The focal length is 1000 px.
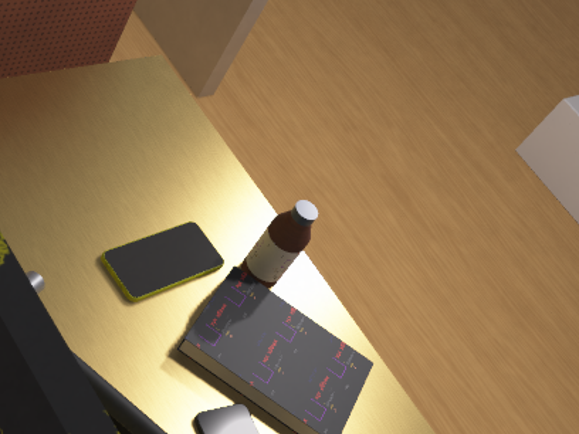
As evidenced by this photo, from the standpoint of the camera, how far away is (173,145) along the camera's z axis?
136.5cm

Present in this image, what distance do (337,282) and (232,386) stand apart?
1.332 meters

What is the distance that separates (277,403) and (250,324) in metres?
0.106

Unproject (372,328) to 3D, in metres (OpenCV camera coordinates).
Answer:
(0.198, 0.268, 2.431)

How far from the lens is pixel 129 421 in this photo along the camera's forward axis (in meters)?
1.036

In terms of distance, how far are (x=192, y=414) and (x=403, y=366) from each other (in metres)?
1.356

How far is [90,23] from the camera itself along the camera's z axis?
148.3 cm

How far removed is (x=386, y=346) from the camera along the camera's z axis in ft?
7.922

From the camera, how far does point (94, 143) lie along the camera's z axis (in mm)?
1296

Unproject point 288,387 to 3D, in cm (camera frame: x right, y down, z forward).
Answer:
(-0.1, 19.8, 116.1)

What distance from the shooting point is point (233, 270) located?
1.236m

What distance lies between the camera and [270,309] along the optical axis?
1224 millimetres

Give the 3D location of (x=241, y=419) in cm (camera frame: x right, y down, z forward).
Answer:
(-5.3, 22.7, 112.2)

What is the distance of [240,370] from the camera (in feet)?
3.749

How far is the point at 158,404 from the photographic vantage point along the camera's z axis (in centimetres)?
109.1
